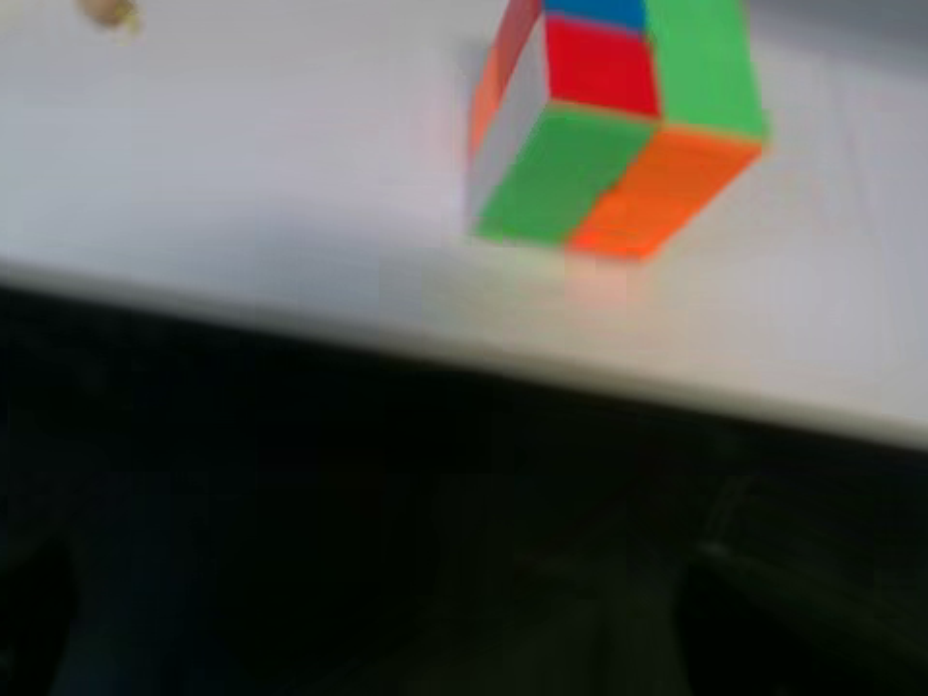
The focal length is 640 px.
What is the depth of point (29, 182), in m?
0.153
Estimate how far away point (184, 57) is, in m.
0.177
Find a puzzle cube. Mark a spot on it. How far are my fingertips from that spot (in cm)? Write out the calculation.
Where the fingertips would meet: at (377, 548), depth: about 9.9 cm
Puzzle cube: at (617, 118), depth: about 12.7 cm
Forward = object depth - fingertip depth = 12.7 - 9.9 = 2.8 cm
Right of the fingertips: about 4.8 cm
Down from the fingertips: about -7.8 cm
Total distance = sqrt(forward^2 + right^2 + down^2) = sqrt(2.8^2 + 4.8^2 + (-7.8)^2) = 9.6 cm
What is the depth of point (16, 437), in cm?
21.5
